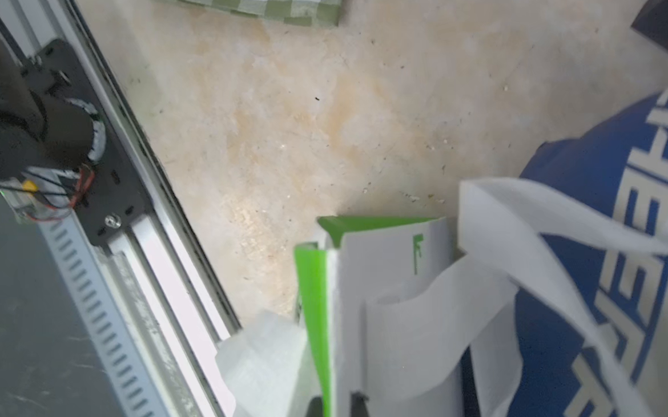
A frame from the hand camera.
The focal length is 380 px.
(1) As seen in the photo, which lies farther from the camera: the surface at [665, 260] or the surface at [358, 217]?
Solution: the surface at [358, 217]
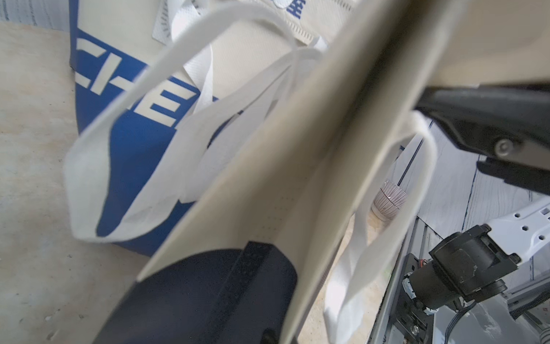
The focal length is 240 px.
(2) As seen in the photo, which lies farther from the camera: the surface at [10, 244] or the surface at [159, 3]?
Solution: the surface at [10, 244]
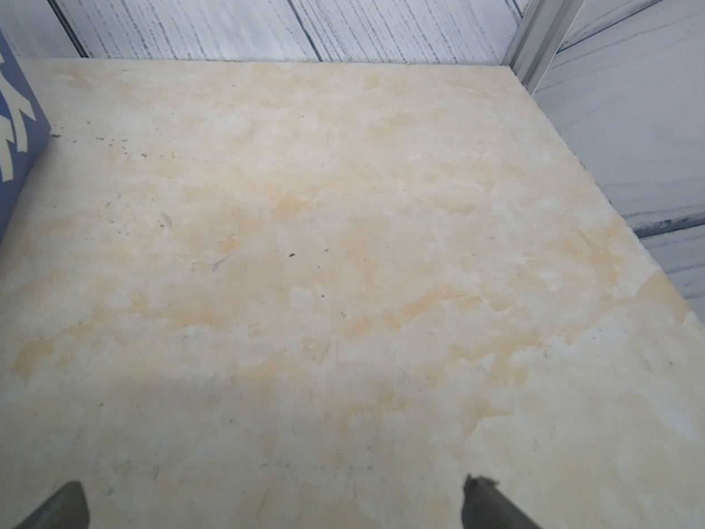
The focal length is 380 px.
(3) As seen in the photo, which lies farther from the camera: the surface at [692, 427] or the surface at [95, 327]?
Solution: the surface at [692, 427]
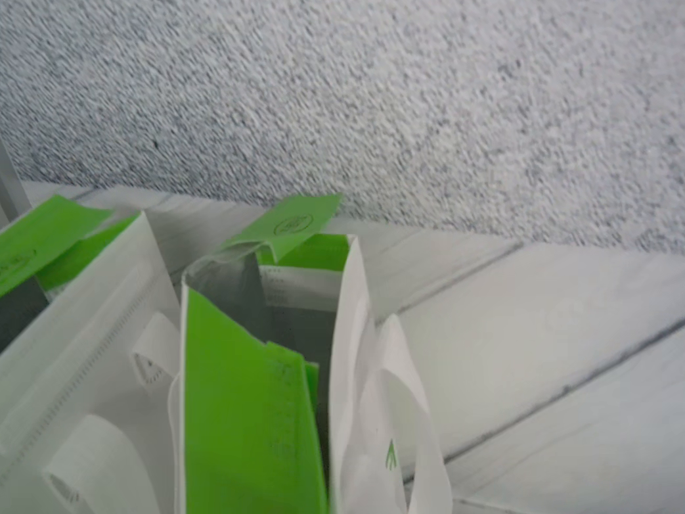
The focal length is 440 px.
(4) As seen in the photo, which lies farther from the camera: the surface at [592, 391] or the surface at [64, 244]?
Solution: the surface at [592, 391]
